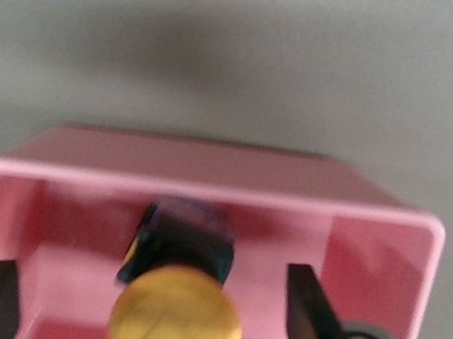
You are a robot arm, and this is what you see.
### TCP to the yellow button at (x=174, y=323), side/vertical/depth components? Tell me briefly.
It's 0.2 in right, 0.2 in down and 0.7 in back.

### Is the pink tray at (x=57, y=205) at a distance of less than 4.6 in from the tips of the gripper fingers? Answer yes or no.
yes

